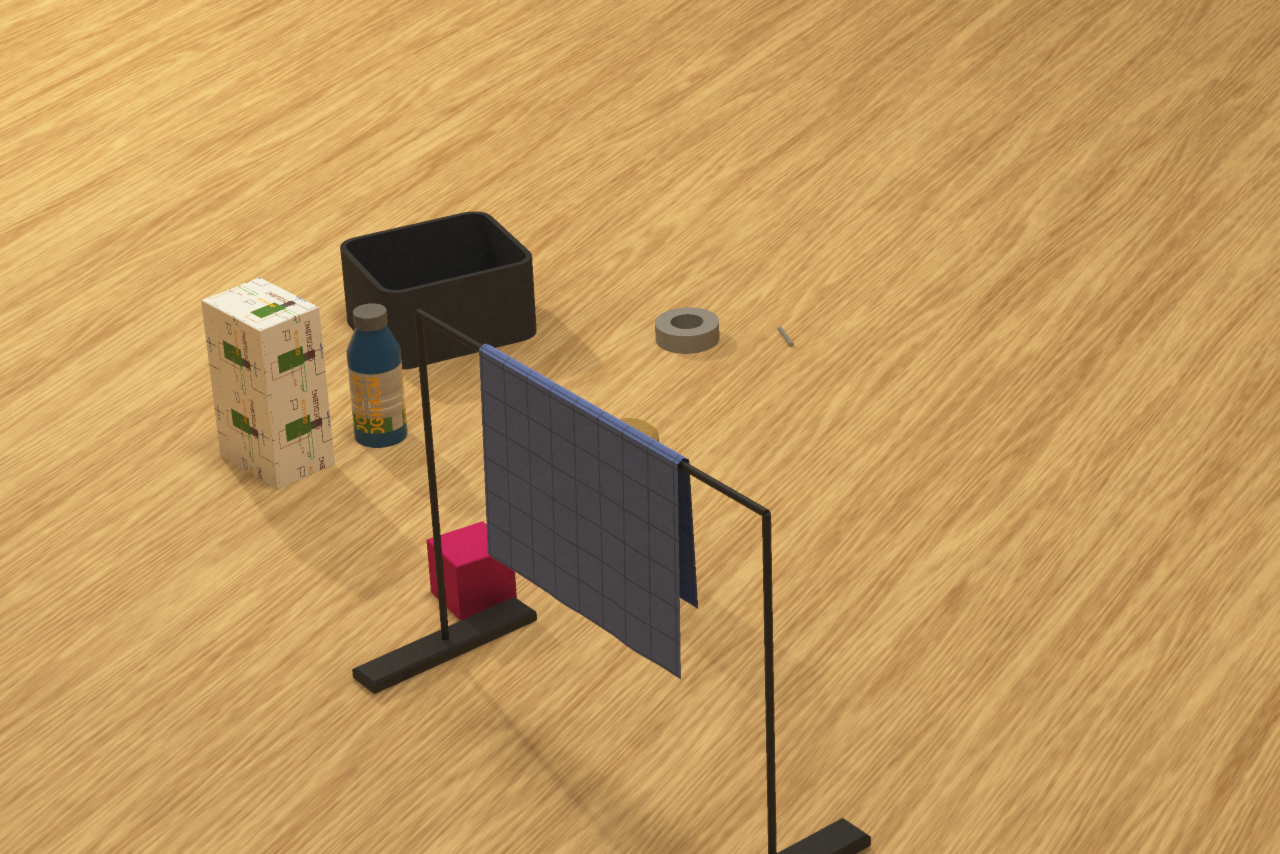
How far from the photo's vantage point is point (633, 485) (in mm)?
1951

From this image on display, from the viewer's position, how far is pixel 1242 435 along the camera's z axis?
99.57 inches

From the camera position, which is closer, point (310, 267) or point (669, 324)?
point (669, 324)

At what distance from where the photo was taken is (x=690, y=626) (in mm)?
2287

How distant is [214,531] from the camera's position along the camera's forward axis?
2448 millimetres

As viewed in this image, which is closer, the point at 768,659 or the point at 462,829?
the point at 768,659

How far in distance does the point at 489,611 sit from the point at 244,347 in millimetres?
353

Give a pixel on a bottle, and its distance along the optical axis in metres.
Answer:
[376, 380], 2.534 metres

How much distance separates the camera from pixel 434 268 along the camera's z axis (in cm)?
282.2

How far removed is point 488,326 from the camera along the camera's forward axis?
8.922 ft

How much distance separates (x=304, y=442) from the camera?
8.232ft

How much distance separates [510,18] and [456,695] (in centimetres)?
149.5

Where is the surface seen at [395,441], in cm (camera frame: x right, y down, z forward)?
(-22.3, 1.3, 257.0)

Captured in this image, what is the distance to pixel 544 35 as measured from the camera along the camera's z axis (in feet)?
11.373

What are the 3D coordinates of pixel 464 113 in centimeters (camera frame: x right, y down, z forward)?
(-20.3, -36.2, 325.7)

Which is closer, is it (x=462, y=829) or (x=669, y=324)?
(x=462, y=829)

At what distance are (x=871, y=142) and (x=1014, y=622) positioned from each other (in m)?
0.987

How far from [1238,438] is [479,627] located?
72.6 cm
